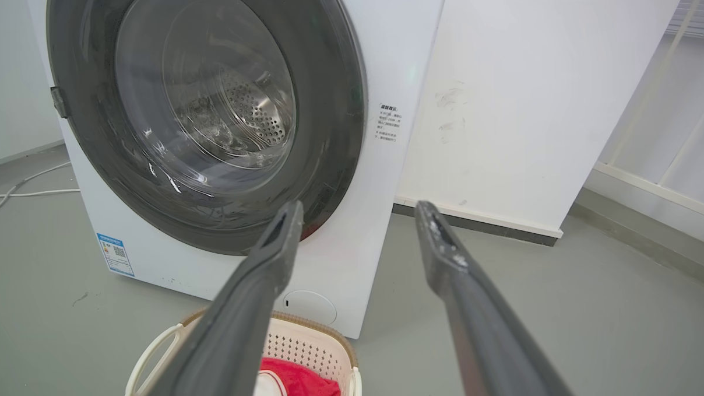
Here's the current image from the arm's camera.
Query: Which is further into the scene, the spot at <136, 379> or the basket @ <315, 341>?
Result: The basket @ <315, 341>
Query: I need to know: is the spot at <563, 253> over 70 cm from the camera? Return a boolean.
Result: True
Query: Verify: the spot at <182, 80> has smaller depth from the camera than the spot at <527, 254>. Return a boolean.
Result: True
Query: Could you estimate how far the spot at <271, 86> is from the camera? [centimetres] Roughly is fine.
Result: Approx. 43 cm
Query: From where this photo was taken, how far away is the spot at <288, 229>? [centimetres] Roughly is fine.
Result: Approx. 10 cm
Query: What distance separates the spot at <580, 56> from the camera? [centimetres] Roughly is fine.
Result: Approx. 81 cm
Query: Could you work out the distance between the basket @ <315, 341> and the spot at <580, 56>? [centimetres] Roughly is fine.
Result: Approx. 105 cm
